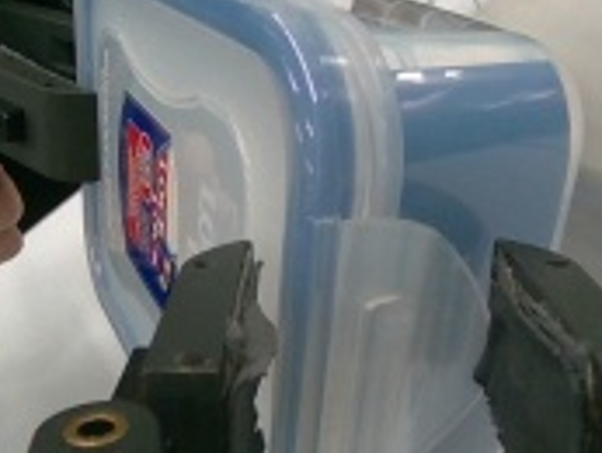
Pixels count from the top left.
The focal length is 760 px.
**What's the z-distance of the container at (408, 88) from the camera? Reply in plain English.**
Close to 9.6 cm.

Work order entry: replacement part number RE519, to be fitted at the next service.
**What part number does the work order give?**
The work order gives part number RE519.

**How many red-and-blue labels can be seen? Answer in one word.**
One

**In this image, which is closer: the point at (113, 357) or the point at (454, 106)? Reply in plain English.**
The point at (454, 106) sits closer.

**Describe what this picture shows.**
A translucent plastic container with blue parts and a red-and-blue label sits on its side between the dark jaws of a gripper.

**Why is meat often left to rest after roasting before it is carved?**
Resting lets the juices settle back through the meat, so less runs out when it is cut.

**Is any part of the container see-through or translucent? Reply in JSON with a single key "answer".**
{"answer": "yes"}

